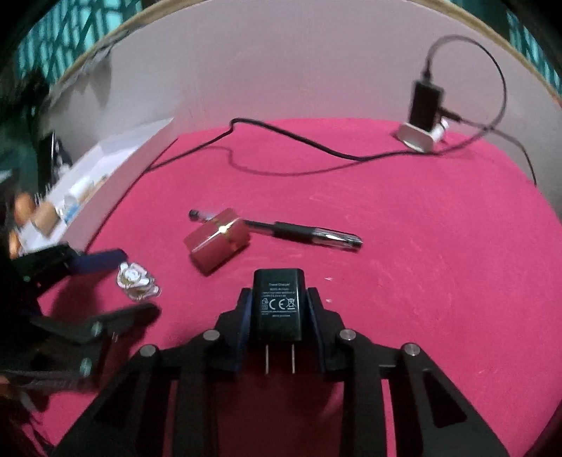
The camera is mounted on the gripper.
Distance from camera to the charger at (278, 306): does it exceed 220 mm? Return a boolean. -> false
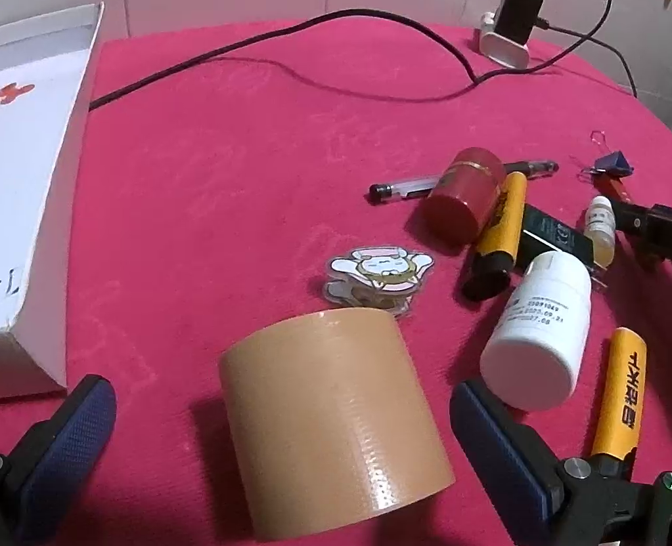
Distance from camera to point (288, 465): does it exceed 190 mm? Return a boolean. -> false
